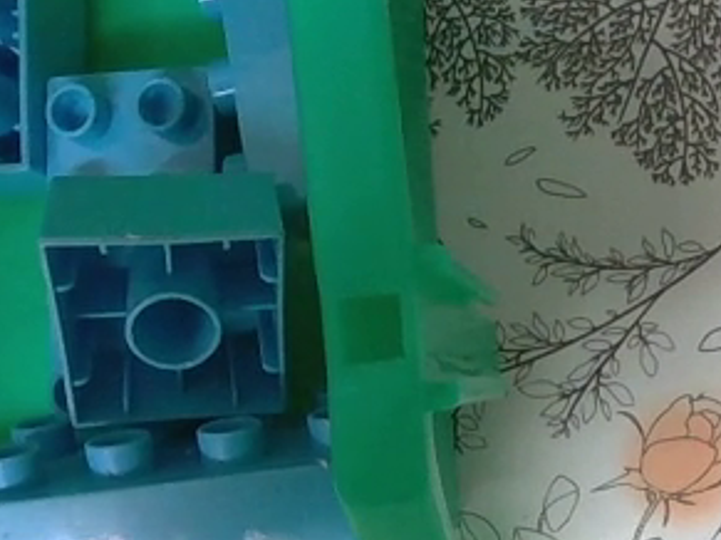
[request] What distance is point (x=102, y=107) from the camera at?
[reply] 17.2 cm
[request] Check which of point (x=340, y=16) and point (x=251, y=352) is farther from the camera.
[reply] point (x=251, y=352)
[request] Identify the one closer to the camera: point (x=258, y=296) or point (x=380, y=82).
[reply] point (x=380, y=82)
